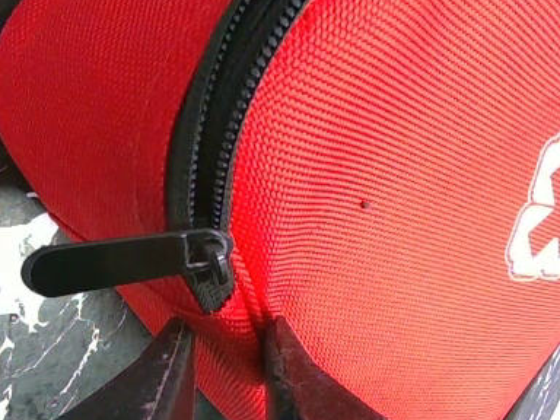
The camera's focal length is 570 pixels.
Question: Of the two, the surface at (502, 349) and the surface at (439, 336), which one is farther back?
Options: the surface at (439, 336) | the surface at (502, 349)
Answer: the surface at (502, 349)

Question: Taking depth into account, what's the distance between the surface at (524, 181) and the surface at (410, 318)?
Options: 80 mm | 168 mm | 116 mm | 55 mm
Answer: 55 mm

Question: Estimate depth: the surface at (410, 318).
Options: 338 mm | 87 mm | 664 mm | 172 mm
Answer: 172 mm

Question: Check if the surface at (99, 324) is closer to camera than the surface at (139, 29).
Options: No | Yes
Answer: No

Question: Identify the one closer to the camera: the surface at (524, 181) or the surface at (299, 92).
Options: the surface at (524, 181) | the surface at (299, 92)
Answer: the surface at (299, 92)

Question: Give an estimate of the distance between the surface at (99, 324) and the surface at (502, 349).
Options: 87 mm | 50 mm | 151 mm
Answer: 151 mm

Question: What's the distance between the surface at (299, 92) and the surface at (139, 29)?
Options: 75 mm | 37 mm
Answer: 37 mm

